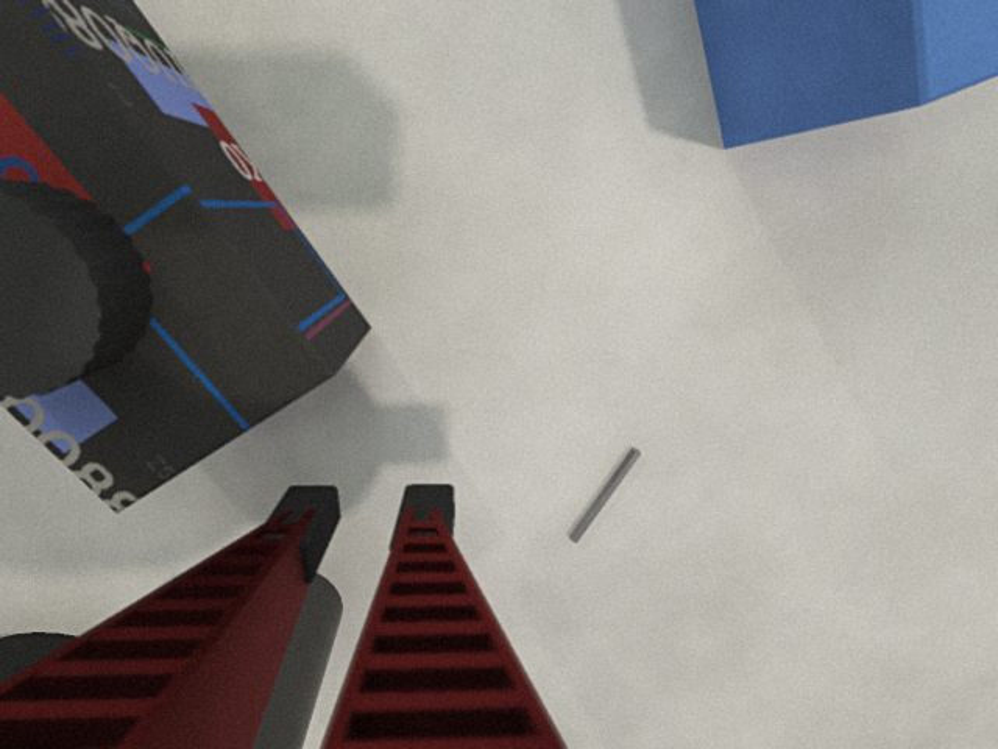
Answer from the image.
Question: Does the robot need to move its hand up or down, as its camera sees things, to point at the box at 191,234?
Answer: up

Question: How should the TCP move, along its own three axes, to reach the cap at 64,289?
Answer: 1.3 in left, 1.9 in up, 0.8 in back

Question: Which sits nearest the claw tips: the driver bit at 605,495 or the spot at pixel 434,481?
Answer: the spot at pixel 434,481

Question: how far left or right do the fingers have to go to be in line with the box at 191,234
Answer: 0.9 in left

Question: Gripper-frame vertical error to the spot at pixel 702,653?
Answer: 3.2 in down

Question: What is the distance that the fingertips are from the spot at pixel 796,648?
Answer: 6.0 in

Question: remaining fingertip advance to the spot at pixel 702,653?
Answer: 1.2 in

